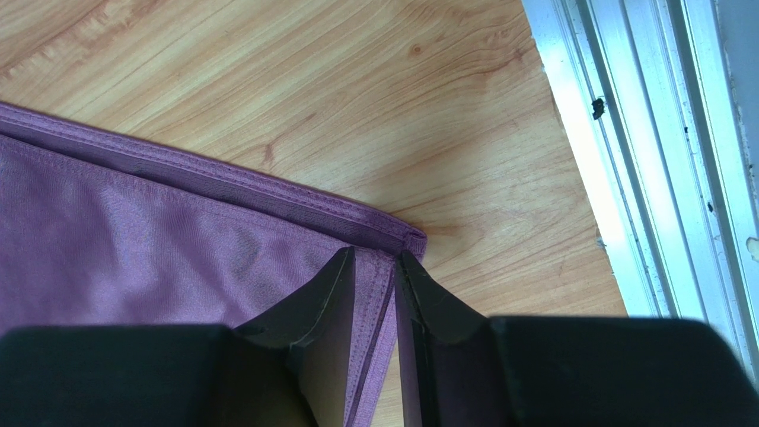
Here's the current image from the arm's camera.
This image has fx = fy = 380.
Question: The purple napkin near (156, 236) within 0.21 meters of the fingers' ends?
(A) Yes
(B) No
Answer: (A)

